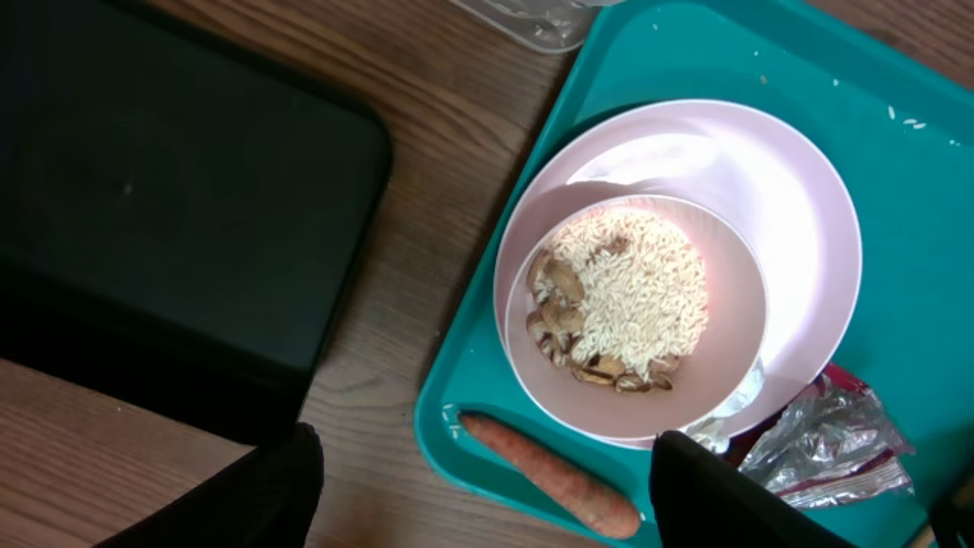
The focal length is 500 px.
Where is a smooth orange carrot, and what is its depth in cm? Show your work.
Location: (586, 497)
Edge pixels: (538, 488), (559, 456)
Span in pixels = sqrt((559 - 538)**2 + (488 - 456)**2) = 38 px
Real span ~ 2.2 cm
Distance = focal length * real span / span in pixels = 500 * 2.2 / 38 = 28.9 cm
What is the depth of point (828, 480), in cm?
24.1
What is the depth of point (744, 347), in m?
0.233
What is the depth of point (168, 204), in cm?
26.0
